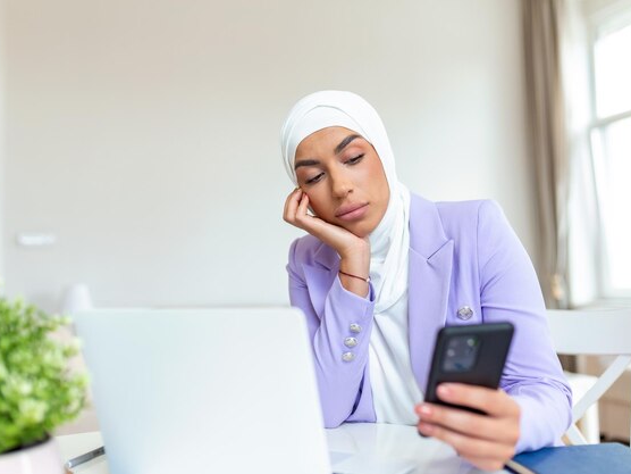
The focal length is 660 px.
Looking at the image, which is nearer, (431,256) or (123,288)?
(431,256)

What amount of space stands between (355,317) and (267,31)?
12.4ft

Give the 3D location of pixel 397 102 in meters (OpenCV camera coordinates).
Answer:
(0.63, -1.02, 5.00)

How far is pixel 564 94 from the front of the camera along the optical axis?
5.22 m

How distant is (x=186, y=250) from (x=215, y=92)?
41.7 inches

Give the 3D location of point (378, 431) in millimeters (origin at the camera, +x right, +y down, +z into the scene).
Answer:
(100, 308, 1043)

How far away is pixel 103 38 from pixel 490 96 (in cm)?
308

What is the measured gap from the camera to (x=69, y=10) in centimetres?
395

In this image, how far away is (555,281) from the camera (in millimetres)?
5247

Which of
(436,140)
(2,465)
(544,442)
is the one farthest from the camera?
(436,140)

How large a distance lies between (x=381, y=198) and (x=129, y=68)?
3.29 m

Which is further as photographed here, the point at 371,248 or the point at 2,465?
the point at 371,248

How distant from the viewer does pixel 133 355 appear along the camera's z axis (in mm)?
673

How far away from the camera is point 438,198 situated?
5085mm

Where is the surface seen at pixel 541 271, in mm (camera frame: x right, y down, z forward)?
(1868, 281, 5408)

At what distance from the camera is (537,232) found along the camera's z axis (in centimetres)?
547

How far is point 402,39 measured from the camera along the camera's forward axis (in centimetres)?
506

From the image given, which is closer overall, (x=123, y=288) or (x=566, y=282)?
(x=123, y=288)

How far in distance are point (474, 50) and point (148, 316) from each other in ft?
17.1

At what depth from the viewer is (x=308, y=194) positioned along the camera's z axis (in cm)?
126

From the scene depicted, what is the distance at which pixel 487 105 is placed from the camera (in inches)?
213

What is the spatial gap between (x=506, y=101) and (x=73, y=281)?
370 cm

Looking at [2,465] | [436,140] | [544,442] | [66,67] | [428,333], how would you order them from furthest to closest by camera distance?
[436,140], [66,67], [428,333], [544,442], [2,465]
